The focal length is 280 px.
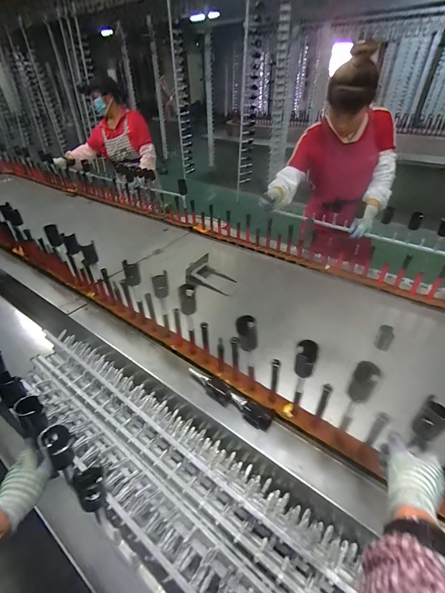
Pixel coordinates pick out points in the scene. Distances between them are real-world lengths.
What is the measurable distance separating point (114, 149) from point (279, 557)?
2369 millimetres

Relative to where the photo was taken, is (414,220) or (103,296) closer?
(103,296)

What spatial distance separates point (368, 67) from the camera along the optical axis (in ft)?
3.12

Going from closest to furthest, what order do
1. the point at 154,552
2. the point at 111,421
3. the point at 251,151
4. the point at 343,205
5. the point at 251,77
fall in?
the point at 154,552, the point at 111,421, the point at 343,205, the point at 251,77, the point at 251,151

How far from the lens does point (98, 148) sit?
2.09m

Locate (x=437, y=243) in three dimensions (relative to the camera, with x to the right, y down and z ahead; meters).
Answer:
(0.886, -0.217, 1.149)

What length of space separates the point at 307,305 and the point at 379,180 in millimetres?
753

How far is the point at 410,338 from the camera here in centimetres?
90.6

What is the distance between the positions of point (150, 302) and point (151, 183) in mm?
1464

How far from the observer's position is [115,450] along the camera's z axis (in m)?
0.69

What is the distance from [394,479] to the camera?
1.289ft

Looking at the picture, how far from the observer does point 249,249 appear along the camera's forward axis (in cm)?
126.6

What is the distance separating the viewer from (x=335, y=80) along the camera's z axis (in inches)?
42.99

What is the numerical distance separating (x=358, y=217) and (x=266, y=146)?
1459 mm

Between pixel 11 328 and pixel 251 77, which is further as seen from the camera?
pixel 251 77

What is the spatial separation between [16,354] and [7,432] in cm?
45.6

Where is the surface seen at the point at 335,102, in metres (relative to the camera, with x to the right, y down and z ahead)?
(0.428, -0.735, 1.059)

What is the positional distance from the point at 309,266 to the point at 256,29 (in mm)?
2078

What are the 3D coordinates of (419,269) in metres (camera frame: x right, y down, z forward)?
(0.660, -0.091, 0.937)

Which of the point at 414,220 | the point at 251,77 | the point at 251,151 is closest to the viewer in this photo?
the point at 414,220

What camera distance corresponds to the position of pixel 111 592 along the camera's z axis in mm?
590

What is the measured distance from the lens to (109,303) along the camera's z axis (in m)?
0.93

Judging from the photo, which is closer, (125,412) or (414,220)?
(125,412)
